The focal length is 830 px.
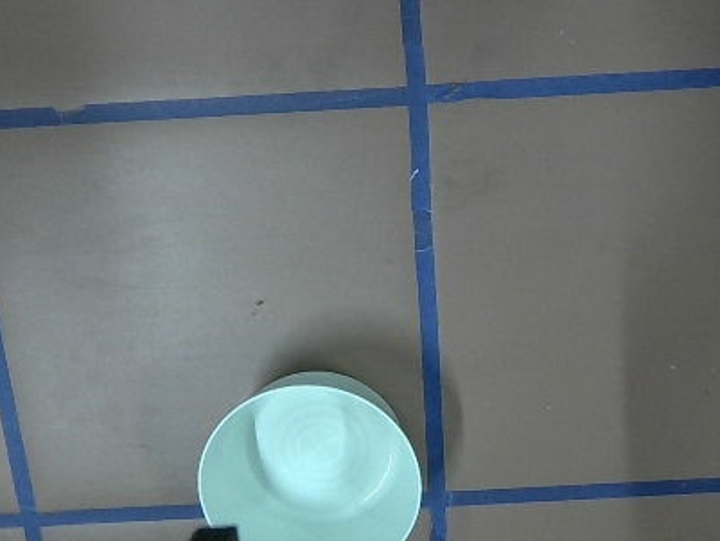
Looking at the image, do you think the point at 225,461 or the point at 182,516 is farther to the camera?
the point at 182,516

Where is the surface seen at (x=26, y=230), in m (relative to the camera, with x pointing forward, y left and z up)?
(0.458, 0.177, 0.021)

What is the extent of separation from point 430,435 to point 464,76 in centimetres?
20.2

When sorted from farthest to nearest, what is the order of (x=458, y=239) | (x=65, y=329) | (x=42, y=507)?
1. (x=42, y=507)
2. (x=65, y=329)
3. (x=458, y=239)

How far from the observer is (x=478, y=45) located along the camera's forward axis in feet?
1.356

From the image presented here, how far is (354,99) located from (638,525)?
297 mm

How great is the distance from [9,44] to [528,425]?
0.341m

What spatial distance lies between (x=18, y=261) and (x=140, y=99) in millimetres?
112

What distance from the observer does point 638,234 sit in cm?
43.5

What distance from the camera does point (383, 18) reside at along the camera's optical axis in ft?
1.356

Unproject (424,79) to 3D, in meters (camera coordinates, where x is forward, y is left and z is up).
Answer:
(0.420, -0.033, 0.097)

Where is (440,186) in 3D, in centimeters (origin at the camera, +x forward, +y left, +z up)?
(43.5, -4.2, 4.4)

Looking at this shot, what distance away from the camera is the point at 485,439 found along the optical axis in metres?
0.476

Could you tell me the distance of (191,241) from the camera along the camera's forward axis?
454 mm

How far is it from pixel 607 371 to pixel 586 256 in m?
0.069

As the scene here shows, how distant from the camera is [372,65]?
42.0cm

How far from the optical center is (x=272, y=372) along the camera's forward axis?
0.473 metres

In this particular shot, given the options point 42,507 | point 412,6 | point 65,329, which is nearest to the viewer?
point 412,6

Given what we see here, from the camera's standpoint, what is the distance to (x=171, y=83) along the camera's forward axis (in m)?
0.430

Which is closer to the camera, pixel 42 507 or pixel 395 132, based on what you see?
pixel 395 132

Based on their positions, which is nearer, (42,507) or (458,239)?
(458,239)

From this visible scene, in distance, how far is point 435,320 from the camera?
45.7 cm

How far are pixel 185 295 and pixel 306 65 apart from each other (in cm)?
14.1
